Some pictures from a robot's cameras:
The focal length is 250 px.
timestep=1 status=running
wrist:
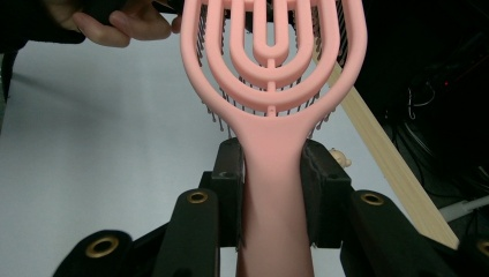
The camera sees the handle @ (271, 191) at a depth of 7 centimetres.
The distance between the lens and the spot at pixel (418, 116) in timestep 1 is 158 centimetres.
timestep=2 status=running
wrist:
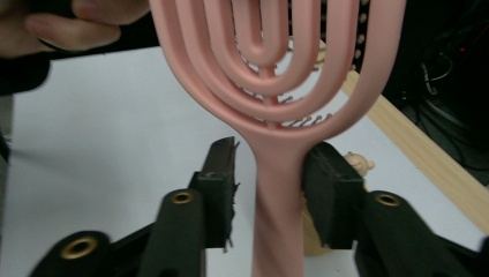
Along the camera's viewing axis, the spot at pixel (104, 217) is 28 centimetres out.
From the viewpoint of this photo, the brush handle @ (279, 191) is 9 centimetres away.
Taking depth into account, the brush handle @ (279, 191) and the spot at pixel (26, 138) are 39 centimetres apart.
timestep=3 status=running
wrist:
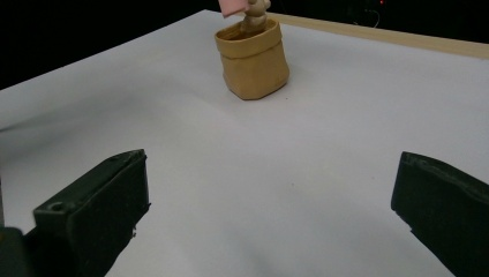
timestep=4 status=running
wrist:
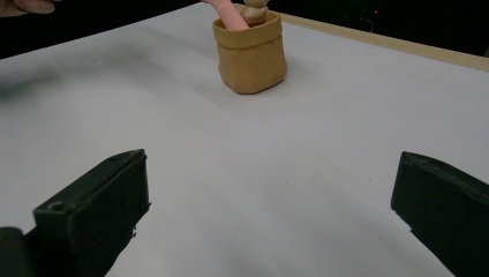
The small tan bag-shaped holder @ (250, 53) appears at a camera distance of 27 centimetres.
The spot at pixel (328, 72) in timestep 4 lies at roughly 33 centimetres from the camera.
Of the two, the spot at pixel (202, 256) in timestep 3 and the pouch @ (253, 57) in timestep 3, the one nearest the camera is the spot at pixel (202, 256) in timestep 3.
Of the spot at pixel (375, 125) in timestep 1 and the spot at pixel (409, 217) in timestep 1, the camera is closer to the spot at pixel (409, 217) in timestep 1.
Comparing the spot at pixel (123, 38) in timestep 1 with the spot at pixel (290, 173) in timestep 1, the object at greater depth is the spot at pixel (123, 38) in timestep 1.
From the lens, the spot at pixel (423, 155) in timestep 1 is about 159 centimetres away.
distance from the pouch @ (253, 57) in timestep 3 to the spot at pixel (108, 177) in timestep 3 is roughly 24 centimetres
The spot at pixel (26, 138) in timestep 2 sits 33 centimetres from the camera.
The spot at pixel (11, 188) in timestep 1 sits 25 centimetres from the camera.
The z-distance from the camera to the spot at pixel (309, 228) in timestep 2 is 22 centimetres.
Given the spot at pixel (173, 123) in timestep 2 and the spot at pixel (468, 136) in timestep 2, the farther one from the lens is the spot at pixel (468, 136) in timestep 2.
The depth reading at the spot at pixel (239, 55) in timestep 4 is 27 centimetres.
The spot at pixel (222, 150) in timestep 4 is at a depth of 24 centimetres.
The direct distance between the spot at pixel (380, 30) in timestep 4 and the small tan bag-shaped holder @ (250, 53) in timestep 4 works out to 161 centimetres.
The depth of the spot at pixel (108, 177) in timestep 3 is 7 centimetres.
